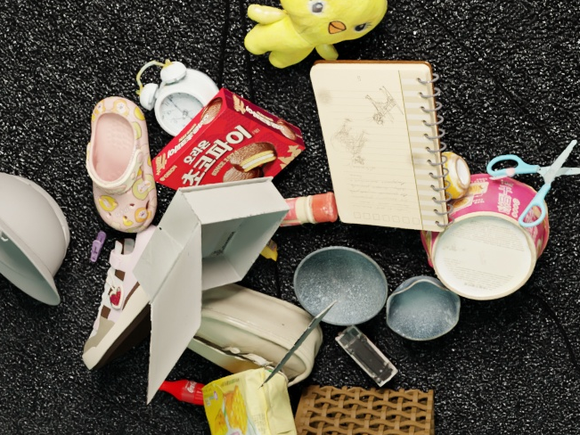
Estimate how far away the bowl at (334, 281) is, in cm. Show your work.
Opposite edges: (293, 285), (388, 285)
Actual size ≈ 13.9 cm
Apparent size = 388 − 293 = 95 px
Focal length ≈ 820 px
Distance from the camera = focal length × actual size / apparent size = 820 × 13.9 / 95 = 120.0 cm
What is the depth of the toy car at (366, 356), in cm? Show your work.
Opposite edges: (343, 330), (390, 380)
Actual size ≈ 10.8 cm
Apparent size = √((390 − 343)² + (380 − 330)²) = 69 px
Distance from the camera = focal length × actual size / apparent size = 820 × 10.8 / 69 = 128.3 cm
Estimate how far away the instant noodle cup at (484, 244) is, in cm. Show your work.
Opposite edges: (534, 189), (447, 287)
Actual size ≈ 17.9 cm
Apparent size = √((534 − 447)² + (287 − 189)²) = 131 px
Distance from the camera = focal length × actual size / apparent size = 820 × 17.9 / 131 = 112.0 cm
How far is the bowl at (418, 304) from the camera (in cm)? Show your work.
Opposite edges: (385, 306), (460, 306)
Actual size ≈ 11.0 cm
Apparent size = 460 − 385 = 75 px
Distance from the camera = focal length × actual size / apparent size = 820 × 11.0 / 75 = 120.3 cm
